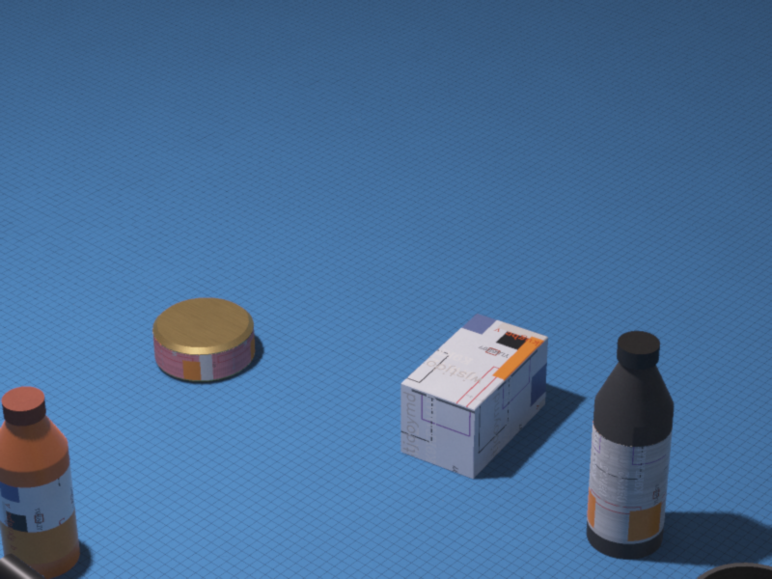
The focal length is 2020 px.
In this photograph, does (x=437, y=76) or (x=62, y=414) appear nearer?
(x=62, y=414)

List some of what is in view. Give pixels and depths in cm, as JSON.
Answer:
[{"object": "box", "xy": [474, 395], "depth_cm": 155.2}]

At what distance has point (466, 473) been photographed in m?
1.57

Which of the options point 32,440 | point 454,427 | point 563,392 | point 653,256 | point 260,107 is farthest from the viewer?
point 260,107

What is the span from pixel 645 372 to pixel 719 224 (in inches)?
20.18

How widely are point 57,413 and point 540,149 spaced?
618 mm

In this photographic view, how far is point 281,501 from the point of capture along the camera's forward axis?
155.1cm

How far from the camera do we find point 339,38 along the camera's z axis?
2251 mm

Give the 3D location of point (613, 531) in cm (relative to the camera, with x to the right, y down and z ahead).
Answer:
(16.6, 17.7, 148.0)

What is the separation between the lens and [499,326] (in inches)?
64.30

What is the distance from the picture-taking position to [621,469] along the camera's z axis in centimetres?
144.8

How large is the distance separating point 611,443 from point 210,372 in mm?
388

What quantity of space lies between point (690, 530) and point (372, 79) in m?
0.80

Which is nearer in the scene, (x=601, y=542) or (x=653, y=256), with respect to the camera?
(x=601, y=542)

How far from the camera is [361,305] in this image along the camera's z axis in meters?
1.79

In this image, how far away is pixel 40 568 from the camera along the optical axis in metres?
1.47

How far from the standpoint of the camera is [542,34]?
2.26 meters

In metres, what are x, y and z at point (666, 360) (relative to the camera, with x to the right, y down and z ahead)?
(0.237, 0.060, 1.711)
